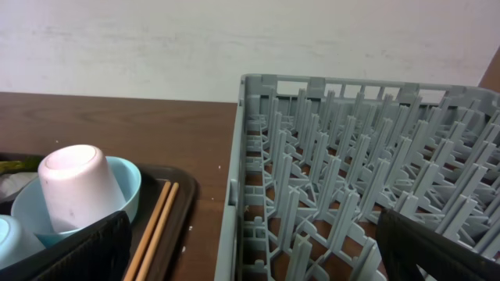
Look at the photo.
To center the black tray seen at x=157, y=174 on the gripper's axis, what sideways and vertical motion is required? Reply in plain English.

The sideways and vertical offset from the gripper's axis to the black tray seen at x=157, y=174 is 5.2 inches to the left and 5.0 inches down.

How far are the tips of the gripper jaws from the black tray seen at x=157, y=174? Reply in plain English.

The gap from the gripper tips to the black tray seen at x=157, y=174 is around 11.9 inches.

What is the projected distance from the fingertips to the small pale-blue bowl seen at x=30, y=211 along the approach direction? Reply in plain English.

The fingertips would come level with the small pale-blue bowl seen at x=30, y=211 after a forward move of 5.0 inches.

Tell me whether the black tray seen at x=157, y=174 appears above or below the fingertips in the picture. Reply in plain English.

The black tray seen at x=157, y=174 appears above the fingertips in the picture.

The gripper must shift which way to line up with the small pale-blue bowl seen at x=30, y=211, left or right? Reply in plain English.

Relative to my fingers, the small pale-blue bowl seen at x=30, y=211 is on my left.

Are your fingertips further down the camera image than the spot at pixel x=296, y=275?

No.

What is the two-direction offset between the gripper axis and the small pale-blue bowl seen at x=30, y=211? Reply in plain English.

Aligning the claw with the small pale-blue bowl seen at x=30, y=211 in the gripper's frame takes 8.8 inches to the left and 4.0 inches down.

